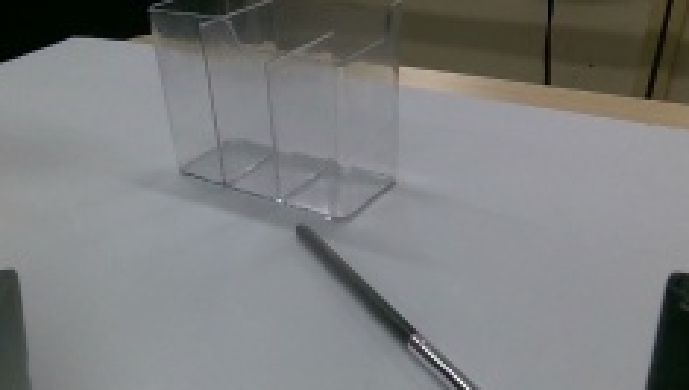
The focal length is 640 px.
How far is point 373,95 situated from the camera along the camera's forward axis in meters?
0.32

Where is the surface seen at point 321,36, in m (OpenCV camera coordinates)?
(-0.014, -0.086, 0.358)

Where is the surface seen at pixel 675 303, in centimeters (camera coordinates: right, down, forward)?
(4.5, 1.5, 9.0)

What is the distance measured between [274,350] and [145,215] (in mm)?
140

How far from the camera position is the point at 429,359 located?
0.24 m

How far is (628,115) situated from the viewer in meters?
0.49

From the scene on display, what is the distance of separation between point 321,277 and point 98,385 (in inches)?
4.26

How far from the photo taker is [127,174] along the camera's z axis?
0.40m

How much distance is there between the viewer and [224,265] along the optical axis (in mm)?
301

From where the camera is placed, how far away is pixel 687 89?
141.8 centimetres

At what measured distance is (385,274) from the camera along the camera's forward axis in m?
0.29

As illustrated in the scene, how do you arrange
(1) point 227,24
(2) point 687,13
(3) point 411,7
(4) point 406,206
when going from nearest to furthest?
(1) point 227,24
(4) point 406,206
(2) point 687,13
(3) point 411,7

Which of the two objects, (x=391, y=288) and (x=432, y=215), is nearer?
(x=391, y=288)

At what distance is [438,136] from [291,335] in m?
0.21

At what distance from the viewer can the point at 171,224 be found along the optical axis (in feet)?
1.11

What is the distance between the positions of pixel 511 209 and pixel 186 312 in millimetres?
173

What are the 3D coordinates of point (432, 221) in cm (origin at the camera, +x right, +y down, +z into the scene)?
(4.4, 1.4, 33.1)

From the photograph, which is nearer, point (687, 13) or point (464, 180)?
point (464, 180)

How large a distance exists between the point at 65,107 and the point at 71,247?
0.23 meters

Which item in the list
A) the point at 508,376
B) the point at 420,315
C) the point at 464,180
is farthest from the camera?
the point at 464,180

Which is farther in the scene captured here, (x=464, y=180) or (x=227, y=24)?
(x=464, y=180)

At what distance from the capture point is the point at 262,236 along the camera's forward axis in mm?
325

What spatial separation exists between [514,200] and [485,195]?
16 millimetres
